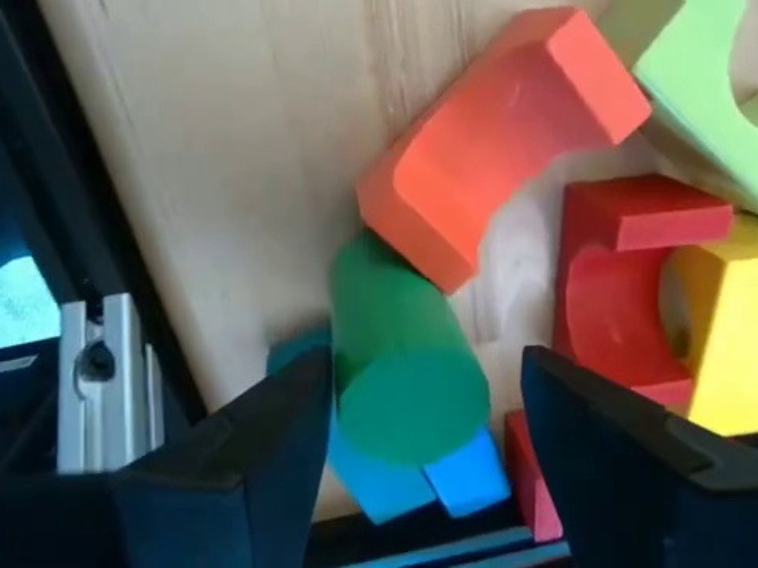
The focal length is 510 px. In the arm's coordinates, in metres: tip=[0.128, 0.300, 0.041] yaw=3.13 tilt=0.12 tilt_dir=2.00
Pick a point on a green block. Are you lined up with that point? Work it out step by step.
Green block: pixel (411, 381)
Spot straight below the gripper: (434, 369)
Offset right in the picture ≈ -0.006 m
Offset up in the picture ≈ 0.009 m, after correcting for the viewing angle (in raw pixels, the point is below the landing spot)
Picture right, in the arm's axes = (cos(yaw), sin(yaw)) = (cos(3.13), sin(3.13)) = (-1.000, 0.012)
Picture up, in the arm's axes = (-sin(yaw), cos(yaw)) = (-0.012, -1.000)
Move = offset right × picture right + offset up × picture up = -0.006 × (-1.000, 0.012) + 0.009 × (-0.012, -1.000) = (0.006, -0.009) m
Target = tip + move = (0.128, 0.300) + (0.006, -0.009) = (0.134, 0.291) m
Length of the move = √(0.006² + (-0.009)²) = 0.011 m
Lined up (within 0.02 m)? 0.011 < 0.02, so yes
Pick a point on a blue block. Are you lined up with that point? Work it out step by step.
Blue block: pixel (468, 478)
Spot straight below the gripper: (434, 369)
Offset right in the picture ≈ 0.019 m
Offset up in the picture ≈ -0.067 m
Picture right, in the arm's axes = (cos(yaw), sin(yaw)) = (cos(3.13), sin(3.13)) = (-1.000, 0.012)
Picture up, in the arm's axes = (-sin(yaw), cos(yaw)) = (-0.012, -1.000)
Move = offset right × picture right + offset up × picture up = 0.019 × (-1.000, 0.012) + (-0.067) × (-0.012, -1.000) = (-0.018, 0.067) m
Target = tip + move = (0.128, 0.300) + (-0.018, 0.067) = (0.110, 0.367) m
Length of the move = √((-0.018)² + 0.067²) = 0.069 m
Lined up (within 0.02 m)? 0.069 ≥ 0.02, so no
